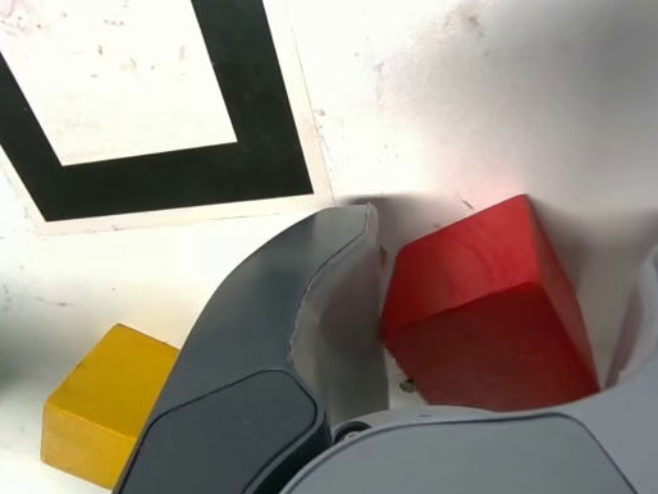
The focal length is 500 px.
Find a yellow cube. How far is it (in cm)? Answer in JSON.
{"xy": [100, 403], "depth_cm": 16.5}
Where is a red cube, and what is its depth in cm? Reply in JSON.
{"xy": [490, 307], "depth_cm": 11.2}
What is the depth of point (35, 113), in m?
0.147
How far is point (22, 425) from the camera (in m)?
0.245
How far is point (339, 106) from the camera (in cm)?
13.1
